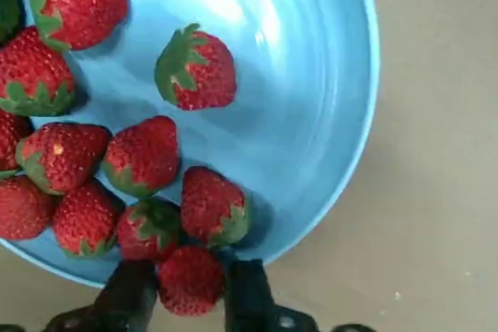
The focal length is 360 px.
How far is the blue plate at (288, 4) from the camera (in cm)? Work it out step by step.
Physical span ~ 12.5 cm
Edge pixels: (86, 100), (375, 100)
Apparent span = 375 - 86 = 289 px
Distance from the camera = focal length * physical span / apparent span = 360 * 12.5 / 289 = 15.6 cm
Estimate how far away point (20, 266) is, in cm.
21.2
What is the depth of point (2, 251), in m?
0.208
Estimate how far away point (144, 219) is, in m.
0.164
